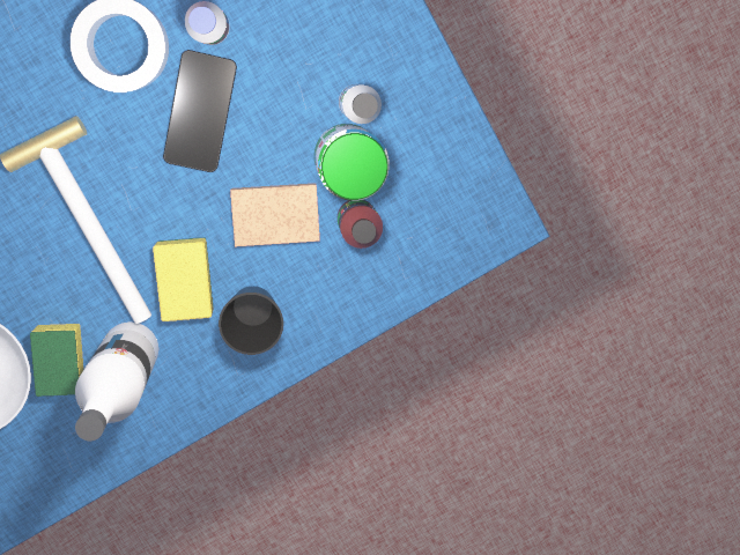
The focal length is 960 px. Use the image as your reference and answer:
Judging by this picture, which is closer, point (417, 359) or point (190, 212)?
point (190, 212)

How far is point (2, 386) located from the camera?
1.318 meters

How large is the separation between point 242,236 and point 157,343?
195 millimetres

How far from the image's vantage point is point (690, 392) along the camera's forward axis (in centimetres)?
243.3

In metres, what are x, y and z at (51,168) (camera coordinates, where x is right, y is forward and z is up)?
(-0.412, 1.244, 0.141)

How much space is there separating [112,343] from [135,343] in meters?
0.032

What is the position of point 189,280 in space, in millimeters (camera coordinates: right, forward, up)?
(-240, 1276, -4)

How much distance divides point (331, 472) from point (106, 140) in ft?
4.349

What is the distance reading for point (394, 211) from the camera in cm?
132.3

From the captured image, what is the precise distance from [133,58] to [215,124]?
0.438ft

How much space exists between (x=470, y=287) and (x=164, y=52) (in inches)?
49.51

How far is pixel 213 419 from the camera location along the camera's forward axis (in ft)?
4.467

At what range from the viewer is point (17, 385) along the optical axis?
1308 mm

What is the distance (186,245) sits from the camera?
1266mm

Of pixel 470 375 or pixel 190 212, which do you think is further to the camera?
pixel 470 375

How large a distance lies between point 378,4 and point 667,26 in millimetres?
1204

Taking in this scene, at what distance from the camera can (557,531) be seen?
97.64 inches

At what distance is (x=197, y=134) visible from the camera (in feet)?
4.161

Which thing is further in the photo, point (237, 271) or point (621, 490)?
point (621, 490)

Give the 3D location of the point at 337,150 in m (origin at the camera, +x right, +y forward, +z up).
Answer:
(-0.039, 1.148, 0.151)

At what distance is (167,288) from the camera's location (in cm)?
127.6
